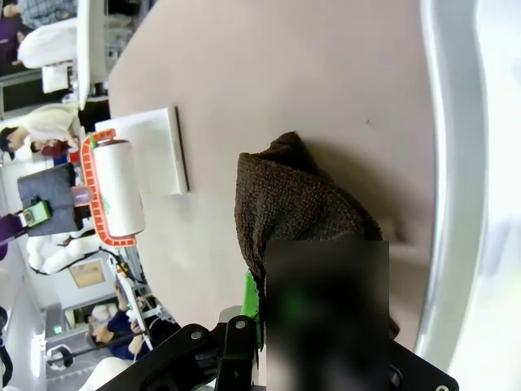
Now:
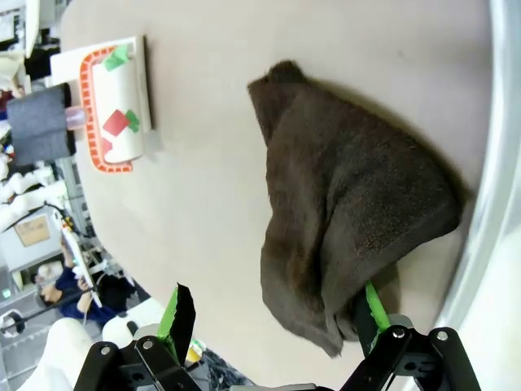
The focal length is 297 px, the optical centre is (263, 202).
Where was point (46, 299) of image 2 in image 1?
[97, 339]
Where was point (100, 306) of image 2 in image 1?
[151, 349]
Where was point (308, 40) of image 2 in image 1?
[297, 115]
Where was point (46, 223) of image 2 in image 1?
[101, 267]
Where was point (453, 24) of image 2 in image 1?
[411, 85]
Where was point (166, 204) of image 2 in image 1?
[203, 257]
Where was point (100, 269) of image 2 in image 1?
[153, 313]
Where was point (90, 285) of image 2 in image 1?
[142, 329]
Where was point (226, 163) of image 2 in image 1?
hidden
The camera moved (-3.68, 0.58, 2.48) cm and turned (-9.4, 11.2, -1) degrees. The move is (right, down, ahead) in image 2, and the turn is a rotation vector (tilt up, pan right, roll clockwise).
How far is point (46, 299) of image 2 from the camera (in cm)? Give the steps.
In image 1: (97, 339)
Lens distortion: too large to triangulate
Estimated depth ≈ 196.3 cm
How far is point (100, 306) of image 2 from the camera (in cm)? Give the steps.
In image 1: (151, 349)
Lens distortion: too large to triangulate
Estimated depth ≈ 202.1 cm
